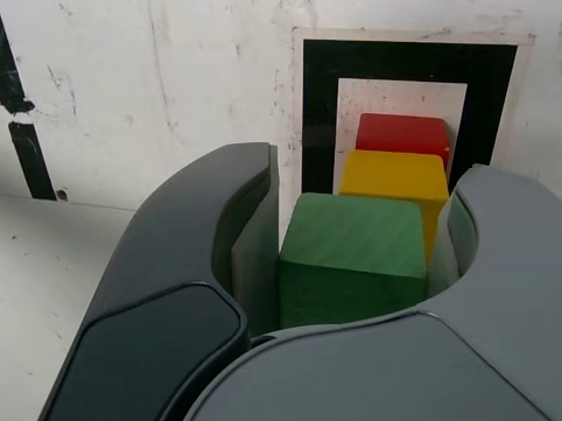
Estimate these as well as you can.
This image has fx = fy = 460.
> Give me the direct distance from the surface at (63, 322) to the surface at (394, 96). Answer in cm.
31
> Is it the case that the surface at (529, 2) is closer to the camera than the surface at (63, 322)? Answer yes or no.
yes
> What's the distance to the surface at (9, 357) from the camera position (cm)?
41
